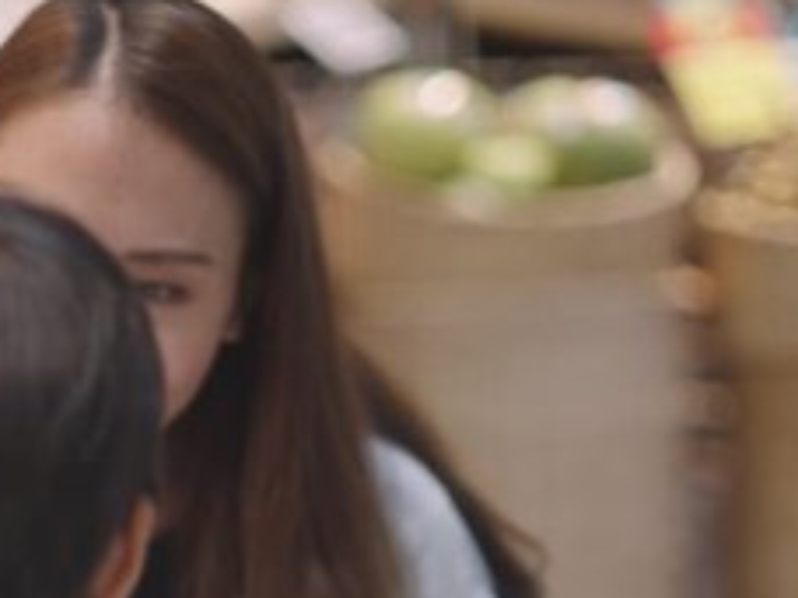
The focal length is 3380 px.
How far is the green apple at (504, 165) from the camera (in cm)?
535.0
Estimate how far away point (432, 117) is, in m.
5.402
